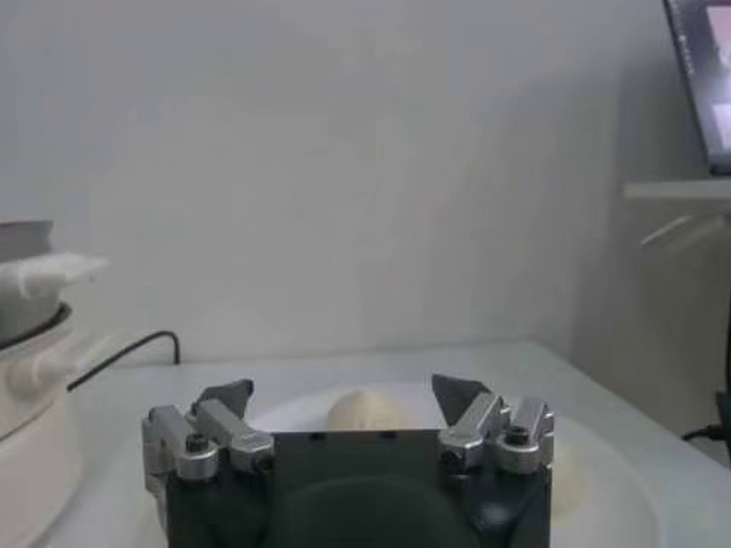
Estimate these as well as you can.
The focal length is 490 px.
(1) Figure out the depth difference between the point at <523, 338> and the closer point at <386, 370>
Round it.
Solution: Roughly 10 cm
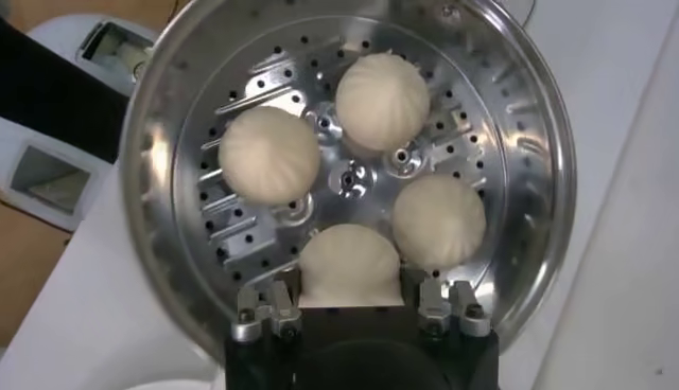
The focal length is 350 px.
(2) Figure out the depth difference between the point at <114, 247> and the closer point at <460, 261>
Round it.
Solution: Roughly 16 cm
